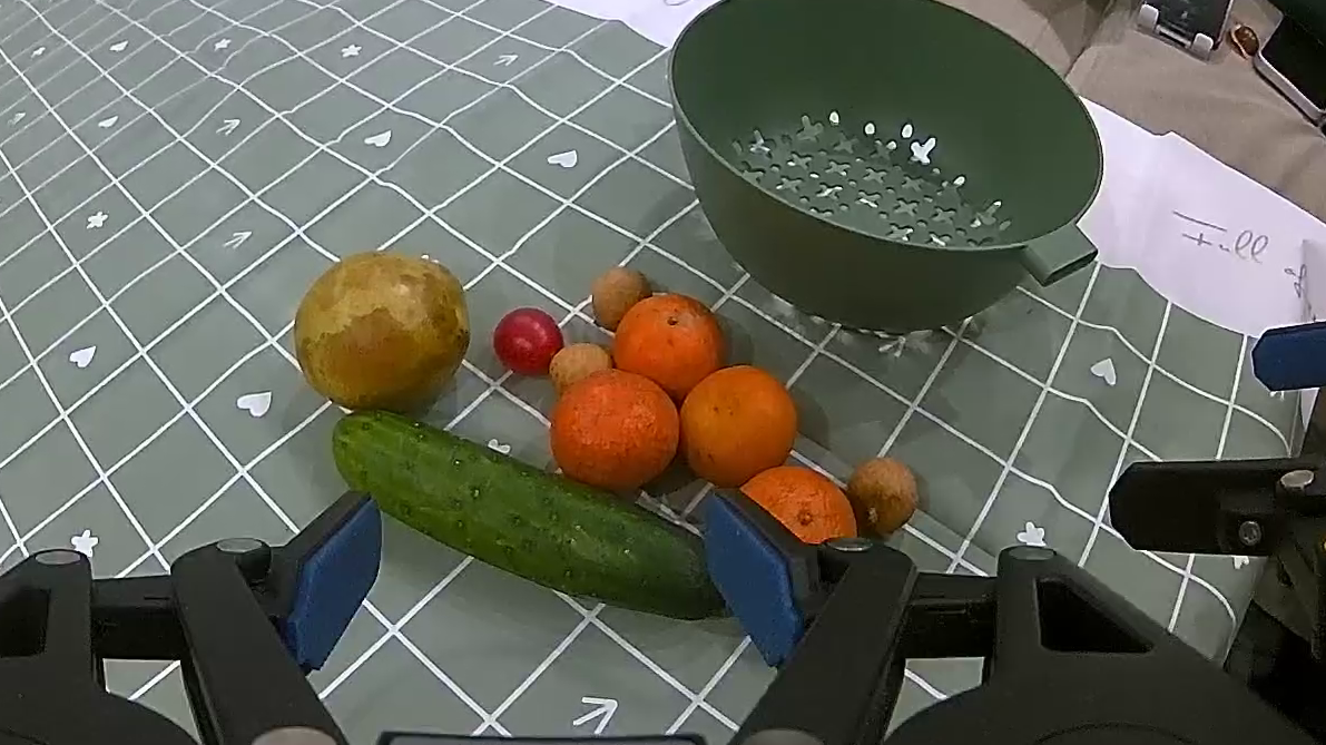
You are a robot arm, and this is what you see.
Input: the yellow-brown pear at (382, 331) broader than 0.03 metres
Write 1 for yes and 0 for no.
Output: 1
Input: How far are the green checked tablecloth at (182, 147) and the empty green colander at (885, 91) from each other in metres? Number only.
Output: 0.405
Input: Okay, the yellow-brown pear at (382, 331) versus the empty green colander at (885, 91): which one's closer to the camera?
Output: yellow-brown pear
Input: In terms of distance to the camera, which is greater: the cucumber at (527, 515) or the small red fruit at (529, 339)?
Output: small red fruit
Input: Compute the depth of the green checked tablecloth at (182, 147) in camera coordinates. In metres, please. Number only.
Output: 0.464
